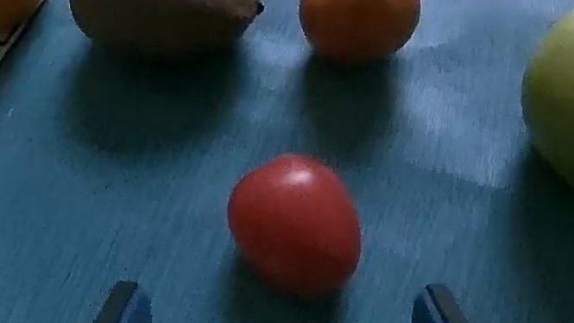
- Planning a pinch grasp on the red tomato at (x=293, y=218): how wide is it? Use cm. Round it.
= 3
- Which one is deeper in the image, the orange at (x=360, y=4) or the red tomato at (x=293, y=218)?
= orange
